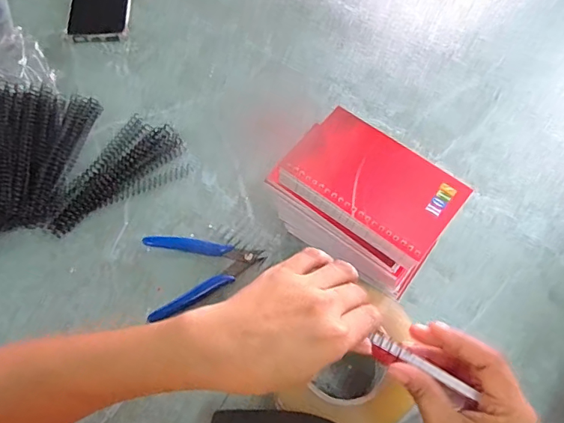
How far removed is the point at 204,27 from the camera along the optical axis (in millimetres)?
627

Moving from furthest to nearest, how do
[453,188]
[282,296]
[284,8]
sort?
[284,8] > [453,188] > [282,296]

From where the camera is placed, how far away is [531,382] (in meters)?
0.43

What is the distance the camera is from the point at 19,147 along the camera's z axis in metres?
0.49

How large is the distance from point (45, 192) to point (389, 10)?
493 millimetres

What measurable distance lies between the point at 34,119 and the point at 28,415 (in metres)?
0.35

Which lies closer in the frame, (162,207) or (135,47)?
(162,207)

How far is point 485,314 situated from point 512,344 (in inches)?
1.36

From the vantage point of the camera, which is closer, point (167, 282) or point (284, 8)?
point (167, 282)

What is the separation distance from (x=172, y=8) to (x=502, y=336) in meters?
0.56

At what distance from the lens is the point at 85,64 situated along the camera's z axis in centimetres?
59.7

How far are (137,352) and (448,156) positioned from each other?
1.357 ft

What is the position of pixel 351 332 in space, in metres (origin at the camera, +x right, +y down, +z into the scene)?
(0.041, 0.072, 0.278)

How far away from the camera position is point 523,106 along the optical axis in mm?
585

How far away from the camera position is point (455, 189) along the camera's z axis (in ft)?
1.24

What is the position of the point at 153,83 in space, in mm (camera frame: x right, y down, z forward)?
(-160, -157, 585)

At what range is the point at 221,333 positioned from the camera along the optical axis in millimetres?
266

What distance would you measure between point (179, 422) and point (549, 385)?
33.5 cm

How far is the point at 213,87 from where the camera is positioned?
58.5 centimetres

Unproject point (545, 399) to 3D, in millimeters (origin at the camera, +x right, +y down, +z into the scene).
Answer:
(233, 168, 420)

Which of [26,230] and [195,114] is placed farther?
[195,114]

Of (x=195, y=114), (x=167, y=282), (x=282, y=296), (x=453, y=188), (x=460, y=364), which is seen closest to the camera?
(x=282, y=296)

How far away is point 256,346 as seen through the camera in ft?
0.86
